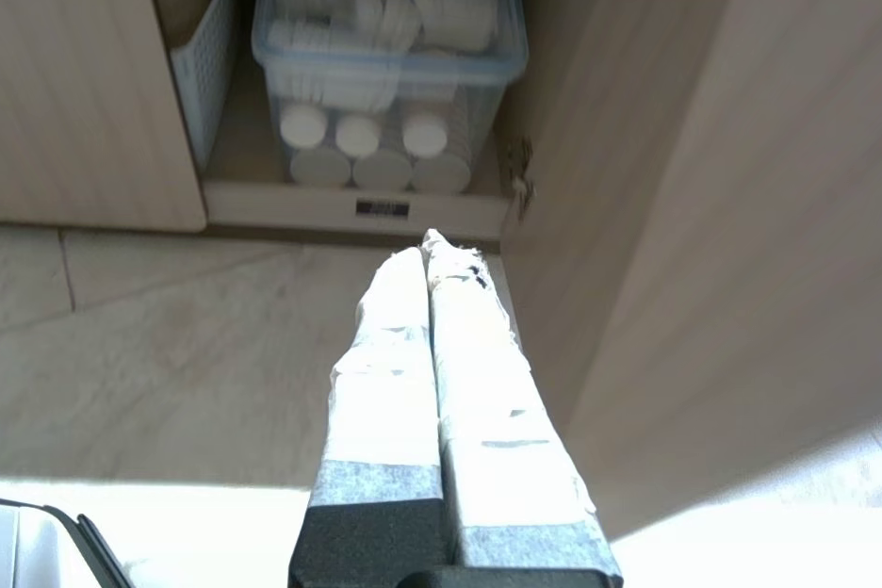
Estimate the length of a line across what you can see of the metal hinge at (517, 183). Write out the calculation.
Actual size ≈ 10.6 cm
Endpoints: (514, 140), (521, 221)
Size in pixels = √((521 − 514)² + (221 − 140)²) = 81 px
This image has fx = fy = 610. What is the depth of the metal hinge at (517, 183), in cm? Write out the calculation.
Depth = focal length × actual size / size in pixels = 610 × 10.6 / 81 = 79.8 cm
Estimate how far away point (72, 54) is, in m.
0.589
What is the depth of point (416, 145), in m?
0.771
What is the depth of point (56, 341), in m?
0.781
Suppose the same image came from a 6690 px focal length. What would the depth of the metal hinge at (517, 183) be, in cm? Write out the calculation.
Depth = focal length × actual size / size in pixels = 6690 × 10.6 / 81 = 875.5 cm
